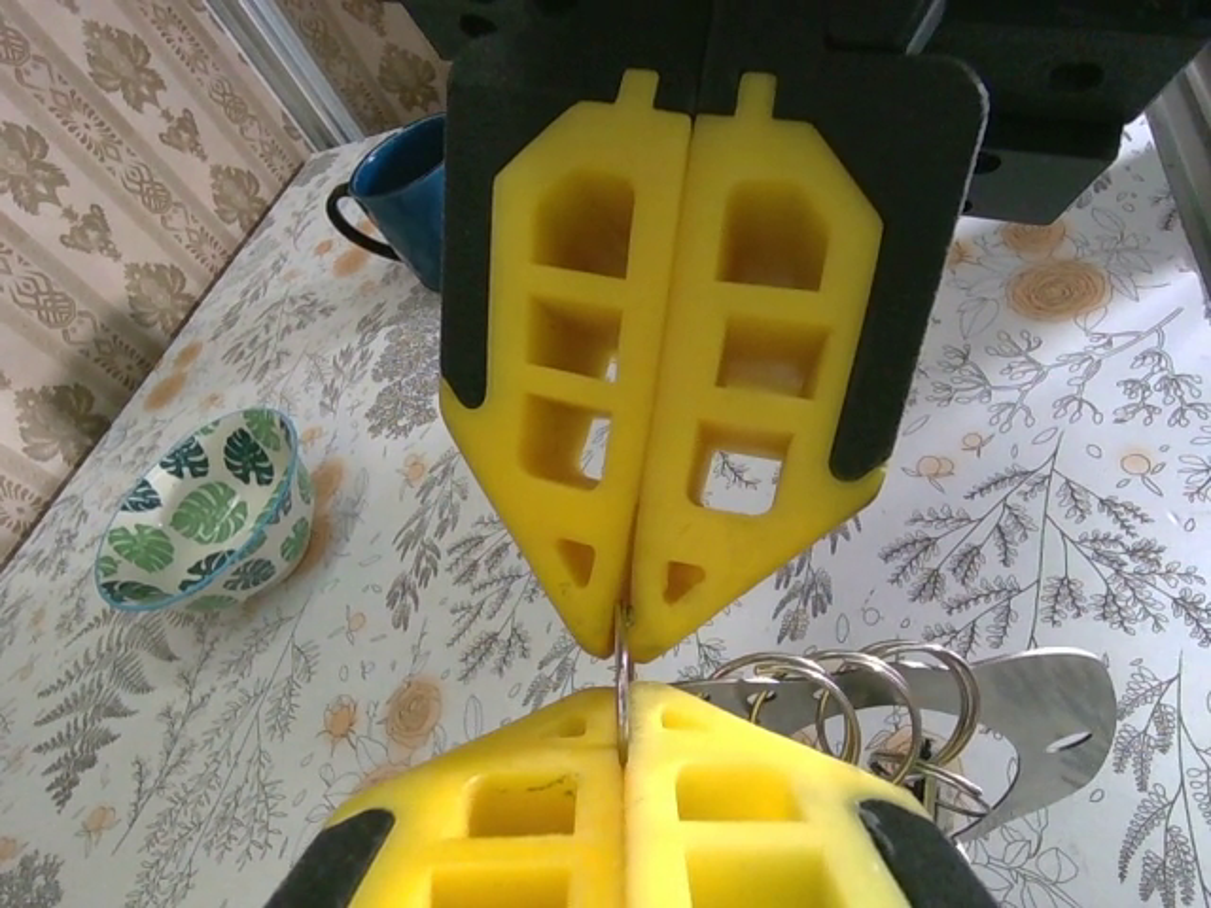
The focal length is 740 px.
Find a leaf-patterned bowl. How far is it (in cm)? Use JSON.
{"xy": [212, 528], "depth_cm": 42.0}
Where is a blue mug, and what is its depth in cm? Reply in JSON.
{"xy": [409, 222], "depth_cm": 45.4}
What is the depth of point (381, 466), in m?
0.423
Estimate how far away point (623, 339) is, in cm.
7.8
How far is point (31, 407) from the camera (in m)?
0.545
